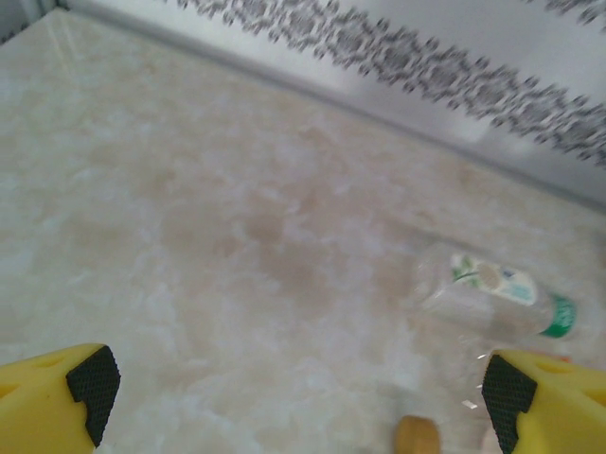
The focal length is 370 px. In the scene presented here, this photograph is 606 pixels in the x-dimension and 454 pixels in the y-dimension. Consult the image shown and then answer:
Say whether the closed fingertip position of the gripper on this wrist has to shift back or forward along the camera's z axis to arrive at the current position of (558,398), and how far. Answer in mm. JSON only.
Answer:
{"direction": "back", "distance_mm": 24}

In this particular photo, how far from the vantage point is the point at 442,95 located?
45.7 cm

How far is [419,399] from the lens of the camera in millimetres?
301

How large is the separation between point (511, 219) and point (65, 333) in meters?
0.46

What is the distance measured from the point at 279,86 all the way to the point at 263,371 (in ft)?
1.14

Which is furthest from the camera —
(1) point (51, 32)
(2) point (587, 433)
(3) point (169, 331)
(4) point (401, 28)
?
(1) point (51, 32)

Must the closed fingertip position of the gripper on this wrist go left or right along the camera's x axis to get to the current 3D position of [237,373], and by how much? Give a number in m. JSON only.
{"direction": "left", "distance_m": 0.046}

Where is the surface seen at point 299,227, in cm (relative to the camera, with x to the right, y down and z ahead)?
(0.3, -0.3, 36.6)

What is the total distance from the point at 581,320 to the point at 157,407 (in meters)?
0.41

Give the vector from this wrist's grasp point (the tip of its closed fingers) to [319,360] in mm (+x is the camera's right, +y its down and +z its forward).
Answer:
(18, 72, 207)

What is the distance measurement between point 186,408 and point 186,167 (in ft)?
0.73

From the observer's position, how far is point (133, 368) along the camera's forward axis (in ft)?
0.89

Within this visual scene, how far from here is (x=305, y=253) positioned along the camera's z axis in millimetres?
352

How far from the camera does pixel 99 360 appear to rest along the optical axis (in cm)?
8.6

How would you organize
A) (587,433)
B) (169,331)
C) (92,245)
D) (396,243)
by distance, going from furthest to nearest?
(396,243) > (92,245) > (169,331) > (587,433)

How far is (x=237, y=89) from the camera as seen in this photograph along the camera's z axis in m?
0.45

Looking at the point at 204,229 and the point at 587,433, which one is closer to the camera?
the point at 587,433

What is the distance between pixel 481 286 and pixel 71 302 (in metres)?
0.32

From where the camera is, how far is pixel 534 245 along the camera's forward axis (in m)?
0.42

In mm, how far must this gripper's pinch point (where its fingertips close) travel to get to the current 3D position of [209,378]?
209

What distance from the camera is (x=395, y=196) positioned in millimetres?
415

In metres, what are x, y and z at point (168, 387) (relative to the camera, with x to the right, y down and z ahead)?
(-0.093, 0.114, 0.268)

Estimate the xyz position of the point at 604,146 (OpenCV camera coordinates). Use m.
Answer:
(0.376, -0.103, 0.449)

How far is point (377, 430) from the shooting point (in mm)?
282

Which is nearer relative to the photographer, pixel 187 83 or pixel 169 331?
pixel 169 331

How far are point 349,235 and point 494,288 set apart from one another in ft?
0.45

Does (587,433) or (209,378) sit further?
(209,378)
